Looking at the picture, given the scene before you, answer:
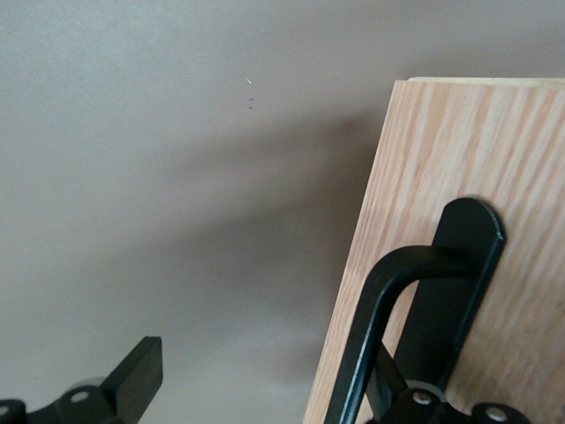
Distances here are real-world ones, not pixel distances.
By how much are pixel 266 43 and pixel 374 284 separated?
25.6cm

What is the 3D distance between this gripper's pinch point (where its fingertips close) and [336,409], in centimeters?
4.9

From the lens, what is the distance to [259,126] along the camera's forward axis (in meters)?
0.330

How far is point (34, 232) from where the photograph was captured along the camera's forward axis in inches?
12.60

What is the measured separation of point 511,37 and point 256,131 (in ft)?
0.926

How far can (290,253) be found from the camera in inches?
15.51

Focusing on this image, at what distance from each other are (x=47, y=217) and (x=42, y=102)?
0.105 m

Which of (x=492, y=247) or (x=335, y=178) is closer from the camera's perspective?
(x=492, y=247)

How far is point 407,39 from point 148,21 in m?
0.235

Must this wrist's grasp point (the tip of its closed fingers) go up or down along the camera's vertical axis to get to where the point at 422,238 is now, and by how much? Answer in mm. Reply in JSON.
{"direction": "up", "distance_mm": 43}

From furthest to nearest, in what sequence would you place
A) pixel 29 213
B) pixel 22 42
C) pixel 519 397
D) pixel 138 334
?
pixel 138 334 > pixel 29 213 > pixel 22 42 > pixel 519 397

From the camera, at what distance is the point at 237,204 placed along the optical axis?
1.167 ft

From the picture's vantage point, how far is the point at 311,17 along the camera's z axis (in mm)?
303

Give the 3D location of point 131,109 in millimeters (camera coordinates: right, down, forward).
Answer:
(-134, -95, 299)

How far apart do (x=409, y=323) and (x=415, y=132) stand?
0.298ft

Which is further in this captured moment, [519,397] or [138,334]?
[138,334]

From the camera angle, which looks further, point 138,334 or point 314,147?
point 138,334

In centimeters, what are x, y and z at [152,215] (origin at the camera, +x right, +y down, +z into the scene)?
(-13.2, -0.1, 34.0)

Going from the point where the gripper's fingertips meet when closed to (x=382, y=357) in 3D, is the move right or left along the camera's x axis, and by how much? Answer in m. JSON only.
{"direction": "right", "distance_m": 0.049}

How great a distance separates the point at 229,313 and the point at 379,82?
0.303 meters

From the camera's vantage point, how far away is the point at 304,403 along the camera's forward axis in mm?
503

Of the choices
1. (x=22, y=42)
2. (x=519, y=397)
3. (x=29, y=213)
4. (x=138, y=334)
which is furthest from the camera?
(x=138, y=334)

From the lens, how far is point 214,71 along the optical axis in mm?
302

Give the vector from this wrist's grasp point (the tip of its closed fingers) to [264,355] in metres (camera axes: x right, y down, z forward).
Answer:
(-0.015, 0.128, 0.283)

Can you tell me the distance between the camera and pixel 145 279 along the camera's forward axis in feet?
1.197

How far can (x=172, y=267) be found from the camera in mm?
367

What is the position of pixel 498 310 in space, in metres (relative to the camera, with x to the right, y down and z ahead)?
(0.074, 0.032, 0.118)
